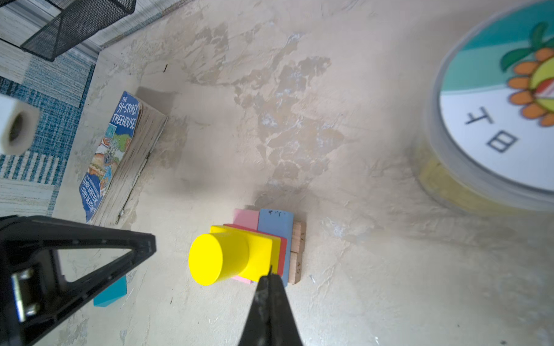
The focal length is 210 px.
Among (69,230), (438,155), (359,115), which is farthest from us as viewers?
(359,115)

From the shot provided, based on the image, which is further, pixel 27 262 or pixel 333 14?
pixel 333 14

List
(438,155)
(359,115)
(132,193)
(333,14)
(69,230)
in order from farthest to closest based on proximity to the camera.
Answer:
(132,193) > (333,14) > (359,115) > (69,230) > (438,155)

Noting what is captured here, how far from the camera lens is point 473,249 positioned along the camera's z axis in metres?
0.147

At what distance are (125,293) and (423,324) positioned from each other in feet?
1.191

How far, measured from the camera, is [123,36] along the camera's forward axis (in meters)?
0.492

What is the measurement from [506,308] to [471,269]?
24 millimetres

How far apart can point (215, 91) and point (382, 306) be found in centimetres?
30.1

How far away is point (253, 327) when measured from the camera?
6.5 centimetres

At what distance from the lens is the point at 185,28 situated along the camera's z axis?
37.1cm

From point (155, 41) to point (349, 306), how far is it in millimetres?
528

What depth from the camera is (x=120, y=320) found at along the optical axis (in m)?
0.291

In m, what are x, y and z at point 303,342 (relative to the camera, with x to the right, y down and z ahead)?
(0.023, 0.138, 0.182)

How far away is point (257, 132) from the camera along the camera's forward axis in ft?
0.817

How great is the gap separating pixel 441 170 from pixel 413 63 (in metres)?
0.119

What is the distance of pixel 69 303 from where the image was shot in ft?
0.419

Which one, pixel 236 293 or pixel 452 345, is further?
pixel 236 293

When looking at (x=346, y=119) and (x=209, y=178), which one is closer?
(x=346, y=119)

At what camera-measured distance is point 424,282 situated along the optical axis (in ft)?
0.509

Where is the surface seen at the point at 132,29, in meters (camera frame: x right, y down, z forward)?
(-0.340, -0.317, 0.474)

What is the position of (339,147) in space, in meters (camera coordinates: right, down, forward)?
(0.060, -0.023, 0.202)

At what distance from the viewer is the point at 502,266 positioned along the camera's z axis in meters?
0.140
